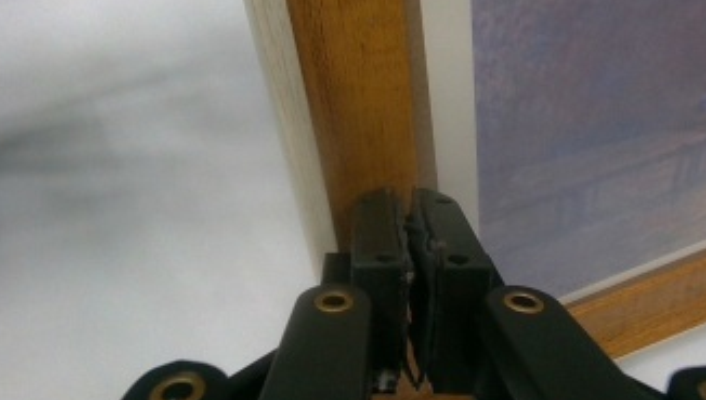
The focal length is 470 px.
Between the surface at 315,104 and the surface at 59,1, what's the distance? 330 mm
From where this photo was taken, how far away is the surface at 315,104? 86 mm
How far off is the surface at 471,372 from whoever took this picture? 78 mm
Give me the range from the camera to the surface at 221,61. 282 mm
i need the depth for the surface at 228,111 256 mm
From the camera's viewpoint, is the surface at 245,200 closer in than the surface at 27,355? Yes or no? no
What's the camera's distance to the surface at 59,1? 324 mm
